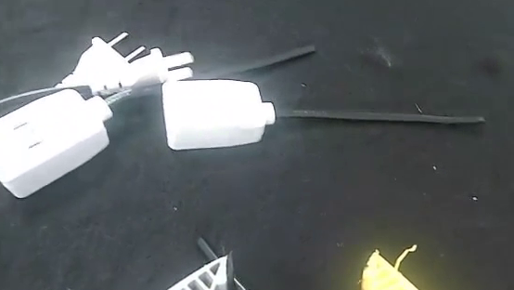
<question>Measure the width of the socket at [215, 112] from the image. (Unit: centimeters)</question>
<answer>3.6 centimeters.</answer>
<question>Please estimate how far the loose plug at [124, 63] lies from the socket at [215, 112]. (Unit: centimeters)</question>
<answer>5.8 centimeters.</answer>
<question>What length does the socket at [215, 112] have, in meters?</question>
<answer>0.058 meters.</answer>
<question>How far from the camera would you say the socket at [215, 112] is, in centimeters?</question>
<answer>21.8 centimeters.</answer>
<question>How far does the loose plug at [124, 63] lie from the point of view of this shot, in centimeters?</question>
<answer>22.7 centimeters.</answer>
